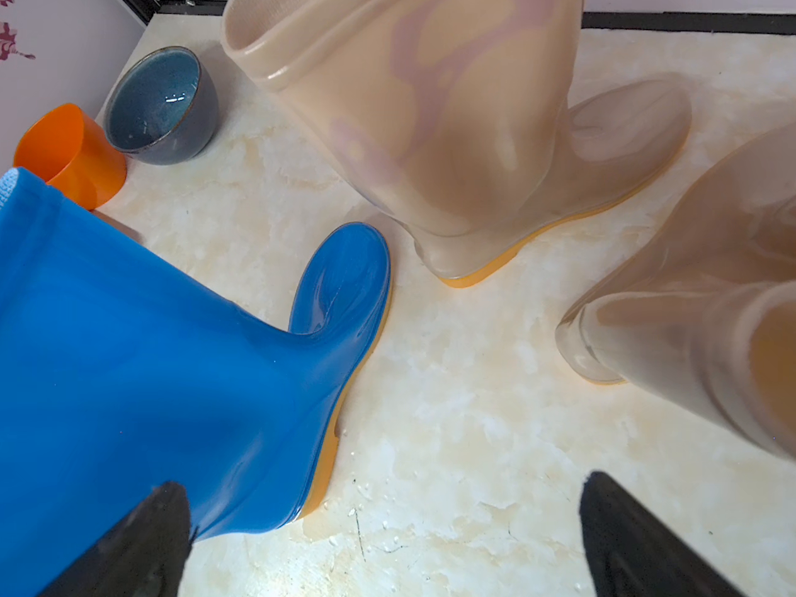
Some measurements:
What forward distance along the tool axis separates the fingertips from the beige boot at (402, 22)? 12.8 cm
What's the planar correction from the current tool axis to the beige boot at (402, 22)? Right by 0.5 cm / up by 9.2 cm
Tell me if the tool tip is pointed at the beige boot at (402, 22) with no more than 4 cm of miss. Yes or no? No
